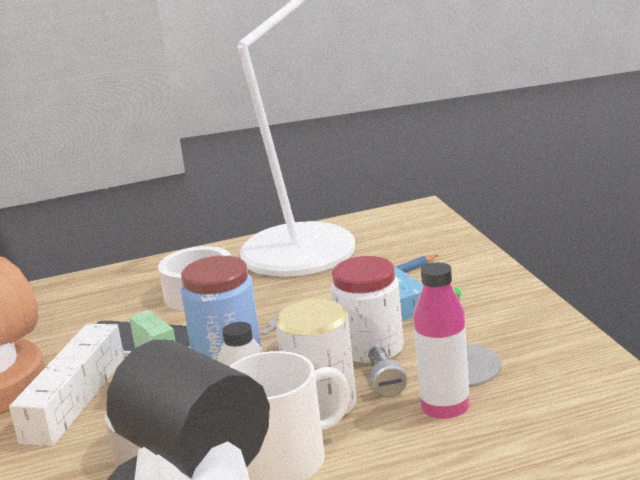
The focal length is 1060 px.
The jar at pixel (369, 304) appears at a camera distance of 116.0 cm.
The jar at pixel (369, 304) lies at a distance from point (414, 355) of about 9.2 cm.
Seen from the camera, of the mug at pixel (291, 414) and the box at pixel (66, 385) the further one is the box.
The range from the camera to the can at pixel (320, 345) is 105.7 cm.
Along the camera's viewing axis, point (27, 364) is 120.6 cm out.
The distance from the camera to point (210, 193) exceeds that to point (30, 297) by 266.4 cm.
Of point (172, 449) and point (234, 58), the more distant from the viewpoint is point (234, 58).
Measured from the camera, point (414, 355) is 120.4 cm away.
